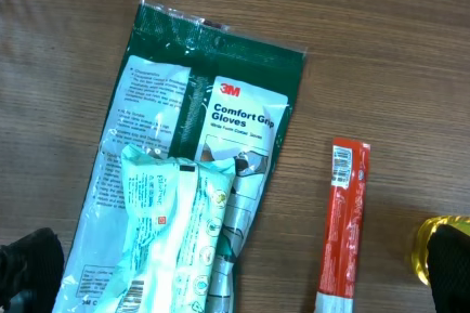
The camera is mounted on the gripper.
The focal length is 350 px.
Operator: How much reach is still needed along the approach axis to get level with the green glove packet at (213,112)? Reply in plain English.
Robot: The approach-axis offset between the TCP and the green glove packet at (213,112) is 17.6 cm.
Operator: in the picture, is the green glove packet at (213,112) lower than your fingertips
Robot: No.
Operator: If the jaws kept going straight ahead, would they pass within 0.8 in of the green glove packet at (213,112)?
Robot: no
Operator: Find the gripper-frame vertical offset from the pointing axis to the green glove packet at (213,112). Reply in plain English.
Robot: For the arm to point straight at the green glove packet at (213,112), its up/down shift in the end effector's frame is 3.9 cm down.
